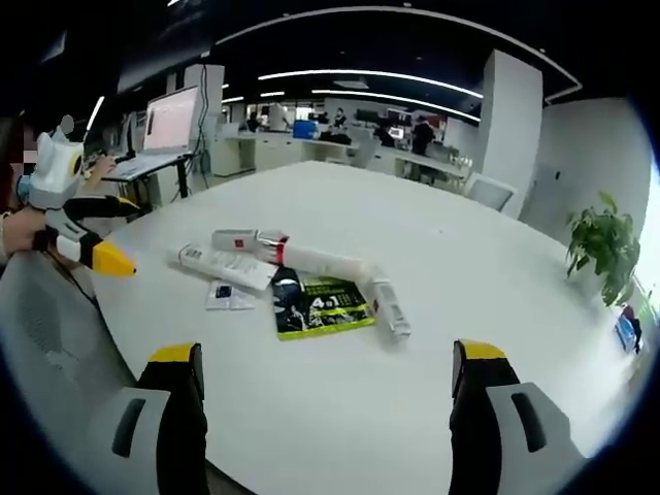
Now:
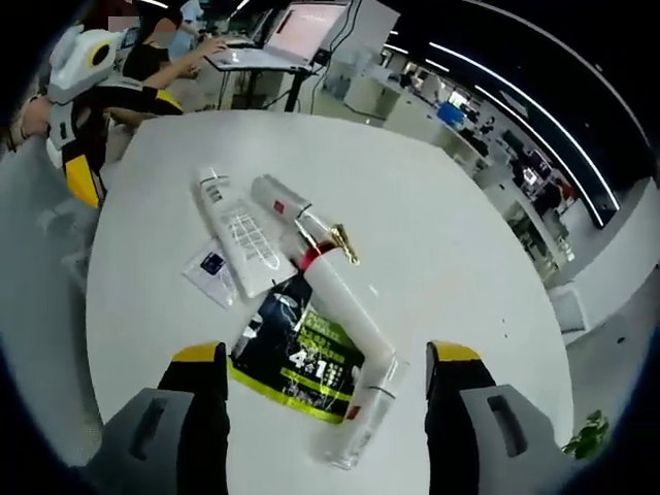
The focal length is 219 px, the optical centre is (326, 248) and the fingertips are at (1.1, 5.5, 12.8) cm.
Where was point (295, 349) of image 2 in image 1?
[311, 299]
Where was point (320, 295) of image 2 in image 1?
[299, 268]
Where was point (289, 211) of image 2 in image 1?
[248, 241]
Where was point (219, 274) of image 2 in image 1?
[233, 294]
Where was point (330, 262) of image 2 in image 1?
[294, 243]
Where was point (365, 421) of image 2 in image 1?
[383, 300]
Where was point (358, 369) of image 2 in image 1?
[356, 289]
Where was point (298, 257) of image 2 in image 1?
[273, 258]
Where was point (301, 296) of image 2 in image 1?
[291, 275]
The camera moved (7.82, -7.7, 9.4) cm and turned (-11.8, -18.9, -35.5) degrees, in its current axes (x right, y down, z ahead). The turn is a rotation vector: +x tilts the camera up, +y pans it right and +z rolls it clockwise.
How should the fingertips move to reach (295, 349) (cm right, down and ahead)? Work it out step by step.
Match in image 1: (311, 299)
Lens distortion: too large to triangulate
Depth by eye ≈ 18.5 cm
Right of the camera ≈ -2.9 cm
Down from the camera ≈ 9.3 cm
Offset = (right, down, depth) − fingertips = (-2.9, 9.3, 18.5) − (1.1, 5.5, 12.8) = (-4.0, 3.8, 5.7) cm
Between the fingers? no
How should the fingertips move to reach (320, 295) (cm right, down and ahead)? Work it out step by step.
Match in image 1: (299, 268)
Lens distortion: small
Without the rotation = (299, 268) rotated by (11.8, 18.9, 35.5) degrees = (375, 228)
Parallax in y = 228 − 295 = -67 px
Pixels from centre = 228 − 248 = -20 px
Depth = (focal length × move down − pixels from centre × move ahead) / parallax = (219 × (-7.7) − (-20) × 9.4) / (-67) = (-1686.3 − (-188)) / (-67) = -1498.3 / (-67) = 22.4 cm
Right of the camera = (x − centre x) × depth / focal length = (320 − 326) × 22.4 / 219 = -0.6 cm
Down from the camera = (y − centre y) × depth / focal length = (295 − 248) × 22.4 / 219 = 4.8 cm
Offset = (right, down, depth) − fingertips = (-0.6, 4.8, 22.4) − (1.1, 5.5, 12.8) = (-1.7, -0.7, 9.6) cm
Between the fingers? no
